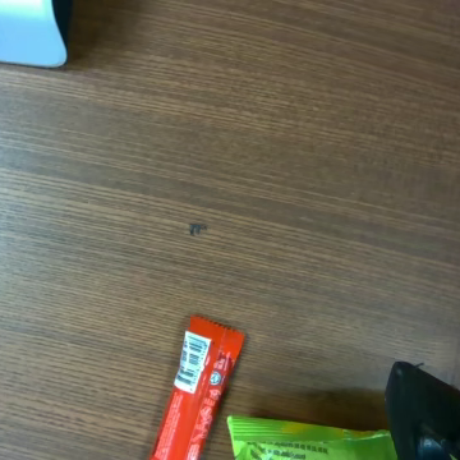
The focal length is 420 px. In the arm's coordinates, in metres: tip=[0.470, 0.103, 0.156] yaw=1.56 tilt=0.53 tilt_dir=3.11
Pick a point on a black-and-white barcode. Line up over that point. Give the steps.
Black-and-white barcode: at (197, 344)
Where the gripper would land: (183, 312)
Gap right in the picture ≈ 0.009 m
Gap up in the picture ≈ -0.018 m
Picture right, in the arm's axes = (cos(yaw), sin(yaw)) = (cos(1.56), sin(1.56)) = (0.011, 1.000)
Picture up, in the arm's axes = (-sin(yaw), cos(yaw)) = (-1.000, 0.011)
Move = gap right · picture right + gap up · picture up = 0.009 · (0.011, 1.000) + (-0.018) · (-1.000, 0.011) = (0.018, 0.009) m
New position = tip + move = (0.470, 0.103) + (0.018, 0.009) = (0.488, 0.112) m
Length of the move = √(0.018² + 0.009²) = 0.02012 m
Lined up before the move (within 0.02 m)? 0.02012 ≥ 0.02, so no
